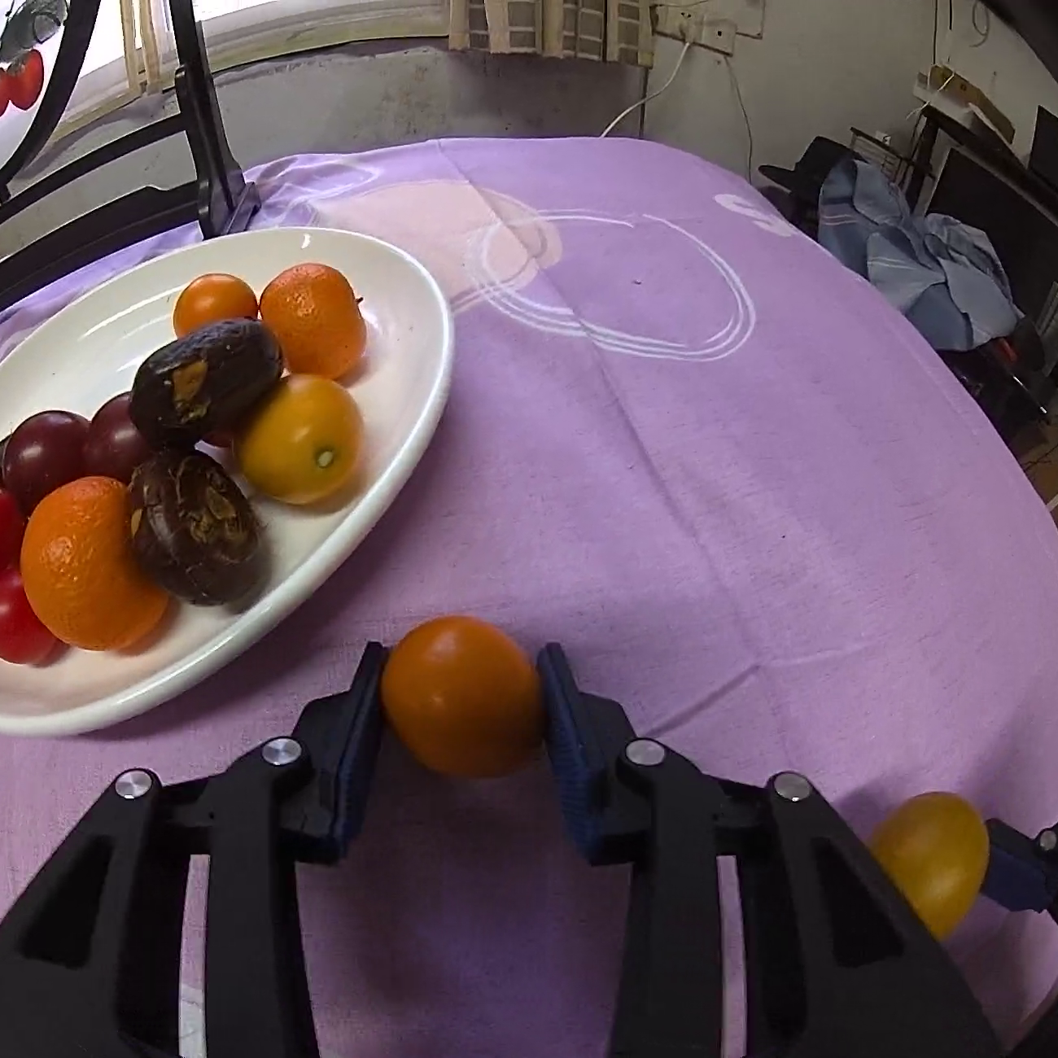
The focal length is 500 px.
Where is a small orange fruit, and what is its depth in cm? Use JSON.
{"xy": [299, 446], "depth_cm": 11.6}
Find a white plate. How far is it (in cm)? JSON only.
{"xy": [82, 358], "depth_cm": 19.7}
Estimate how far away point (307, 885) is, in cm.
9.5
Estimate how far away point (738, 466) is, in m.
0.153
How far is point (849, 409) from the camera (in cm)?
16.8
